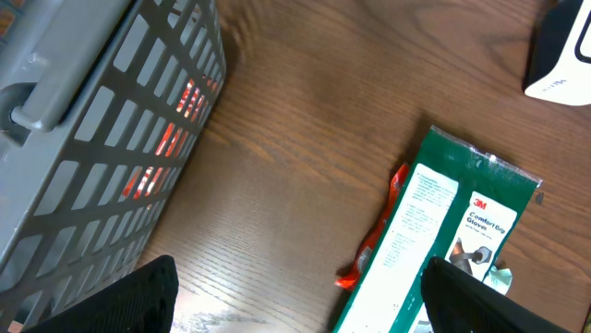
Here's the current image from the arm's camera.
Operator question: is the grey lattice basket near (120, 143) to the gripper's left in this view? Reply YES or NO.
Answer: YES.
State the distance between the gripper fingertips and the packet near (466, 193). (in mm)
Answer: 301 mm.
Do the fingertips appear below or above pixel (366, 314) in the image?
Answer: The fingertips appear above pixel (366, 314) in the image.
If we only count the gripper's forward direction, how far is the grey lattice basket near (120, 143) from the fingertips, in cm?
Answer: I'd say 8.4 cm.
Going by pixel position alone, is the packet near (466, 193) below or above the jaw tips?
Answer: In the image, the packet near (466, 193) is above the jaw tips.
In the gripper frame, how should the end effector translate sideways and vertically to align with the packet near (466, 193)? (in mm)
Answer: The gripper should go 187 mm right and 100 mm down.
